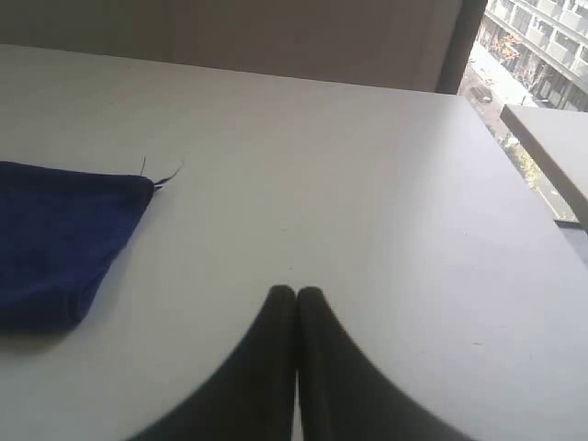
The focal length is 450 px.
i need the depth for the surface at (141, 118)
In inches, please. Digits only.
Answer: 21.9
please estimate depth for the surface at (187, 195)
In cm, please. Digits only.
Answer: 43.4
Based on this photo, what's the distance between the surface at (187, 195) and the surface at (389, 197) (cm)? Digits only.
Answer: 20.3
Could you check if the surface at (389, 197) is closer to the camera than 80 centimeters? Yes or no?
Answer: yes
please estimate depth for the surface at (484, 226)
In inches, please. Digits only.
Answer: 17.4
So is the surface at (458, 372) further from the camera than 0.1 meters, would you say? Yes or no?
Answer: yes
